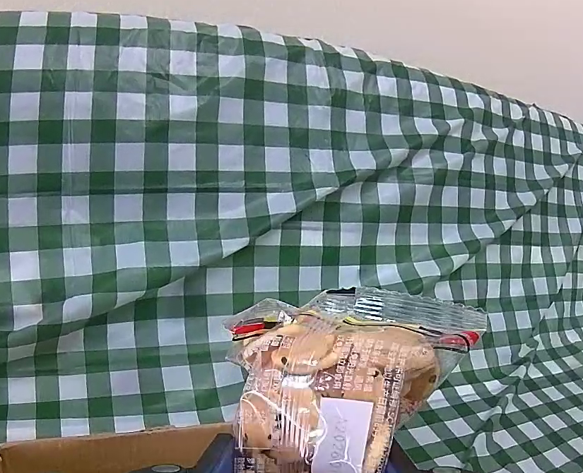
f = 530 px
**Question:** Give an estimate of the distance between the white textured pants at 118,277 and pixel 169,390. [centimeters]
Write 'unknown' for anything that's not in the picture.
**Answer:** unknown

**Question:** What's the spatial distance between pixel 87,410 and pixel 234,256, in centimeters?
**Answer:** 25.7cm.

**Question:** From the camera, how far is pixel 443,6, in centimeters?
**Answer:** 86.6cm.

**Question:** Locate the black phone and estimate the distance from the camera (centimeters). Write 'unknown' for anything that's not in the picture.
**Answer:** unknown

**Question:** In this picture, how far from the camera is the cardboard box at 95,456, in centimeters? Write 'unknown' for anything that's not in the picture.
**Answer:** 34.8cm.

